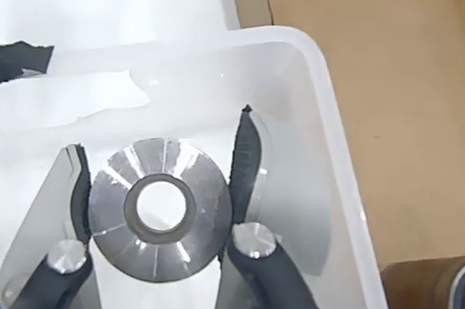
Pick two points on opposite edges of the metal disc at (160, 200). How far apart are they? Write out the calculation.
Actual span ~ 3.7 cm
Edge pixels: (160, 138), (160, 282)
Span in the image = 282 - 138 = 144 px
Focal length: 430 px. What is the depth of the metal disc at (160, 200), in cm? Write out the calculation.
Depth = focal length * actual span / span in the image = 430 * 3.7 / 144 = 11.0 cm
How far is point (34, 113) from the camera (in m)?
0.21
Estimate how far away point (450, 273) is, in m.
0.18
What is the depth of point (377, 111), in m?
0.27
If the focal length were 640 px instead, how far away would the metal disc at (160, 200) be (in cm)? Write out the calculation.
Depth = focal length * actual span / span in the image = 640 * 3.7 / 144 = 16.4 cm
